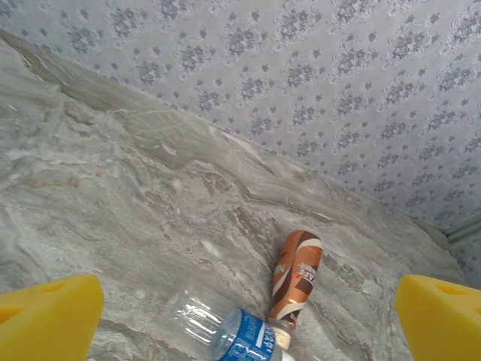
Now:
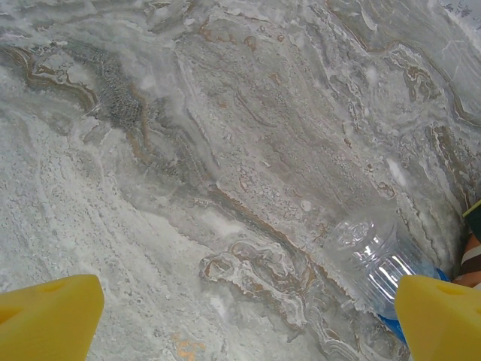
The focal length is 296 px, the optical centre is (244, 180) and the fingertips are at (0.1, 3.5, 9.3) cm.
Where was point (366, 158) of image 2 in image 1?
[184, 244]
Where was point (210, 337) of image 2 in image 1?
out of view
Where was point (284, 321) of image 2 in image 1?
out of view
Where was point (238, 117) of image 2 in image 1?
[69, 240]
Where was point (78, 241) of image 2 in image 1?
out of view
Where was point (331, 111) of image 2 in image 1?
[149, 217]
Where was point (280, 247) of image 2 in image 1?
[122, 336]
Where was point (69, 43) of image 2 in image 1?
out of view
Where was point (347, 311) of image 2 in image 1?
out of view
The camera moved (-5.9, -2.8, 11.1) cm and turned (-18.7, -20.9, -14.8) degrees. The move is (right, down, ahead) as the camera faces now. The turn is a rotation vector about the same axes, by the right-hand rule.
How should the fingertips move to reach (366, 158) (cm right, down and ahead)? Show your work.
In image 1: (184, 244)
Lens distortion: small
With the camera's turn undone = (184, 244) rotated by (18.7, 20.9, 14.8) degrees = (292, 143)
Shift in x = 292 − 366 = -74 px
Pixels from centre = 292 − 244 = 48 px
Depth = (focal length × move right − pixels from centre × move ahead) ÷ shift = (296 × (-5.9) − 48 × 11.1) ÷ (-74) = (-1746.4 − 532.8) ÷ (-74) = -2279.2 ÷ (-74) = 30.8 cm
Right of the camera ≈ 12.8 cm
Down from the camera ≈ -2.4 cm
From the fingertips = (right, down, depth) − fingertips = (12.8, -2.4, 30.8) − (0.1, 3.5, 9.3) = (12.7, -5.9, 21.5) cm
Is that point where the fingertips would close? no
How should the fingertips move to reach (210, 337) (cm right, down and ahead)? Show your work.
In image 1: out of view, so can't triangulate
Depth by eye ≈ 22.8 cm
Right of the camera = (x − centre x) × depth ÷ focal length = (210 − 244) × 22.8 ÷ 296 = -2.6 cm
Down from the camera = (y − centre y) × depth ÷ focal length = (337 − 180) × 22.8 ÷ 296 = 12.1 cm
From the fingertips = (right, down, depth) − fingertips = (-2.6, 12.1, 22.8) − (0.1, 3.5, 9.3) = (-2.7, 8.6, 13.5) cm
Is that point where the fingertips would close? no
